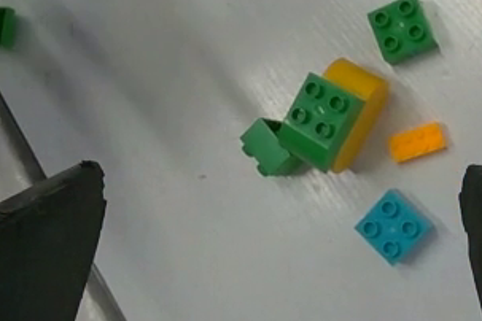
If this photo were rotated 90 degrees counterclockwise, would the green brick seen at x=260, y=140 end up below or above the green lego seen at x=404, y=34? Below.
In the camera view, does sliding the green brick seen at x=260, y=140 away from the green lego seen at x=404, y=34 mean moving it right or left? Left.
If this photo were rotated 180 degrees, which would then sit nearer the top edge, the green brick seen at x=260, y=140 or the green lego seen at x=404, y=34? The green brick.
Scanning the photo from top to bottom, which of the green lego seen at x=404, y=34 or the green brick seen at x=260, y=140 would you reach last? The green brick.
